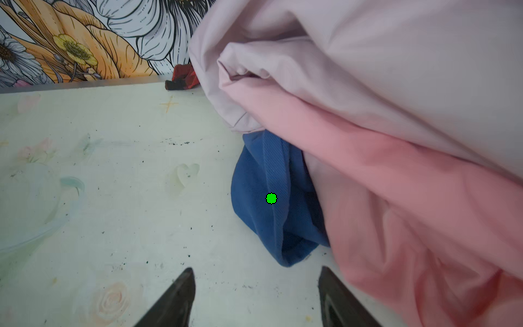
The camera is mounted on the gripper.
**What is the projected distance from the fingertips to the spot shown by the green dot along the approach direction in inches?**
About 2.1 in, forward only.

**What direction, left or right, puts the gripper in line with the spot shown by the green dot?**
The spot shown by the green dot? right.

